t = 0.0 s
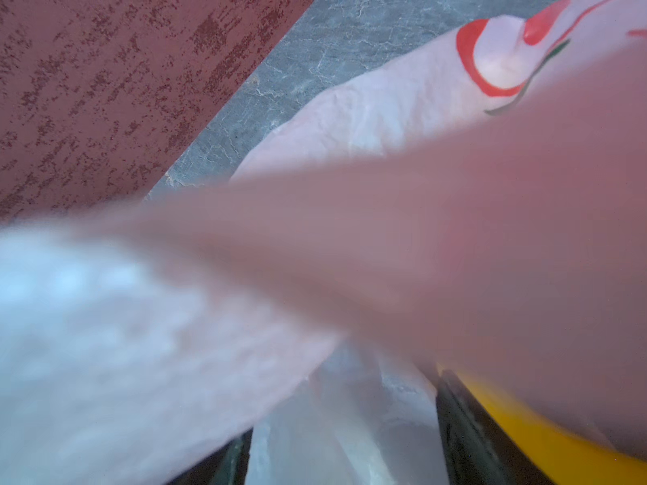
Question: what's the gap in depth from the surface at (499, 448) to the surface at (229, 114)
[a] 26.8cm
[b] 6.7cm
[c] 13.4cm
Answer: a

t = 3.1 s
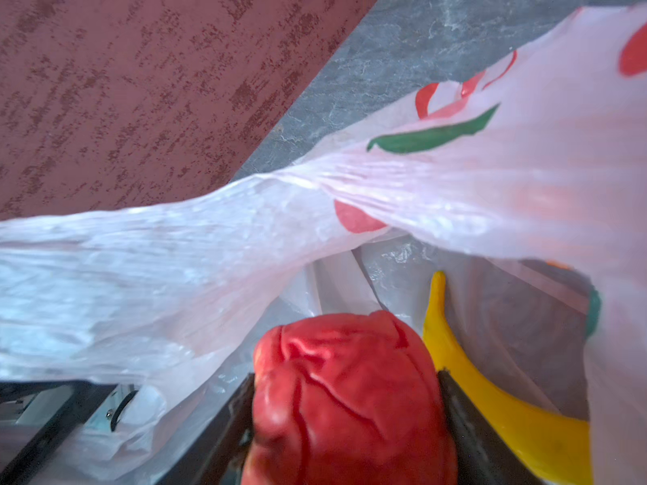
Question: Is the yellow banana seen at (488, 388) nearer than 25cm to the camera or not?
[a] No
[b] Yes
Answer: b

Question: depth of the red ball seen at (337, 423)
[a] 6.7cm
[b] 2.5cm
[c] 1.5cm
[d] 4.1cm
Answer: a

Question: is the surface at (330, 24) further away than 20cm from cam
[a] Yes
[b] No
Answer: a

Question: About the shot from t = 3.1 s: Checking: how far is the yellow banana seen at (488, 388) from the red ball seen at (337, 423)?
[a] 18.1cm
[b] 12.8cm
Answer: b

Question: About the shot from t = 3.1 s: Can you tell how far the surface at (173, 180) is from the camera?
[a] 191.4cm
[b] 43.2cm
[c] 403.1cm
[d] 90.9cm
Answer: b

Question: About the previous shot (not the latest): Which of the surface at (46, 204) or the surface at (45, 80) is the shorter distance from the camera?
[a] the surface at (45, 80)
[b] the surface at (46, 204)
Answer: a

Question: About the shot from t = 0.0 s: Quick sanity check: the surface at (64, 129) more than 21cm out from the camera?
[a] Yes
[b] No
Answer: a

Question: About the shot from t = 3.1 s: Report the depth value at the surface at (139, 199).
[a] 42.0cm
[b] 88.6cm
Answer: a

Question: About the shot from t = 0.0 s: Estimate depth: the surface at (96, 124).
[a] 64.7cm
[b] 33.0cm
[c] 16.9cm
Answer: b

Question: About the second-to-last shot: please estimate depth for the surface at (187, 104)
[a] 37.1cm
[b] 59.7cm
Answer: a

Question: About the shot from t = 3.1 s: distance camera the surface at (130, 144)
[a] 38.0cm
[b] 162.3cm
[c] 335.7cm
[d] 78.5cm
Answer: a

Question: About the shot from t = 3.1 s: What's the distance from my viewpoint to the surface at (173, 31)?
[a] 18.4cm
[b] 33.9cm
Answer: b

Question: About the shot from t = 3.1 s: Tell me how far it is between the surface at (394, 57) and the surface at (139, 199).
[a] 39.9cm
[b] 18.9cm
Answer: a

